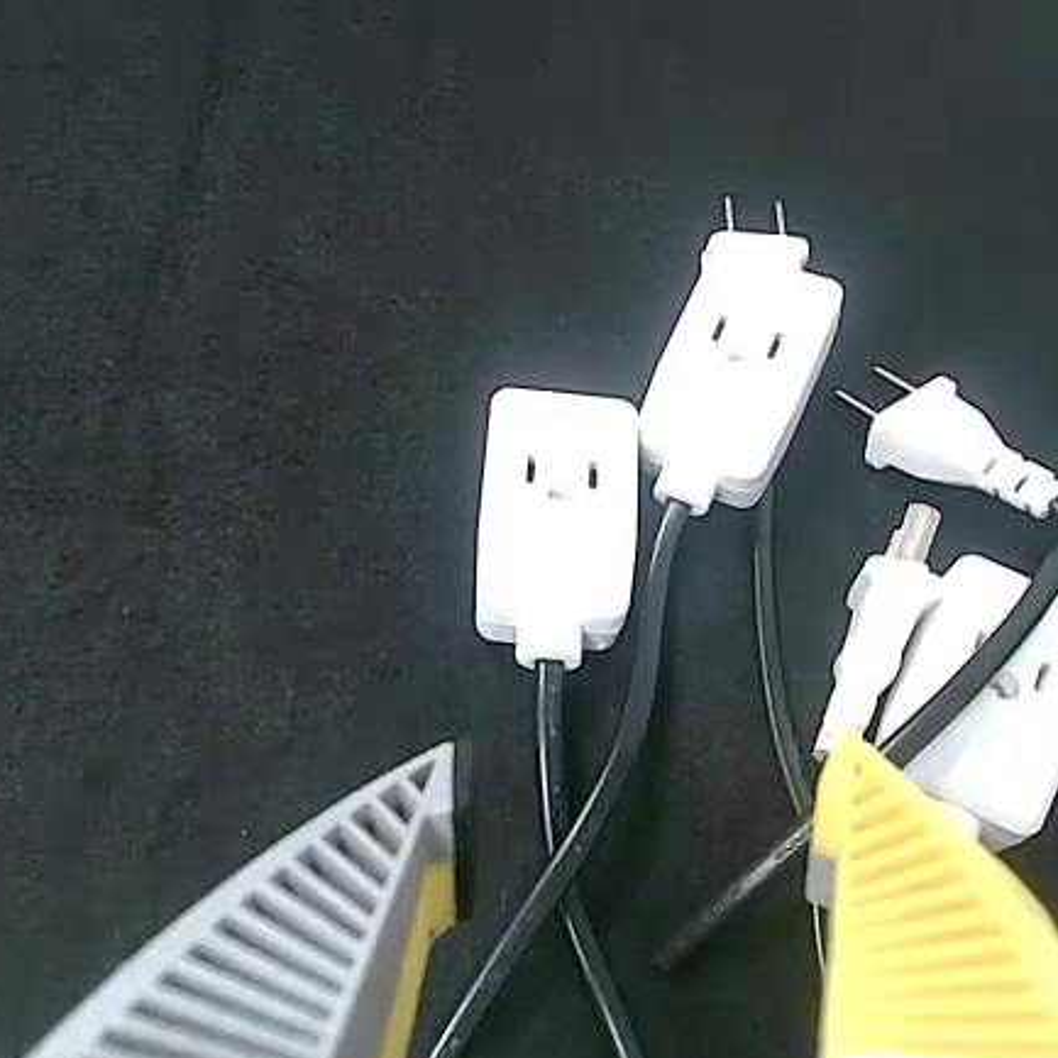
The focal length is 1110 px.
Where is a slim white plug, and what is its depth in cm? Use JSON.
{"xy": [890, 592], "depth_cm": 20.7}
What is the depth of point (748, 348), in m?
0.224
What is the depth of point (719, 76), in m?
0.298
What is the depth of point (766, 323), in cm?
22.6
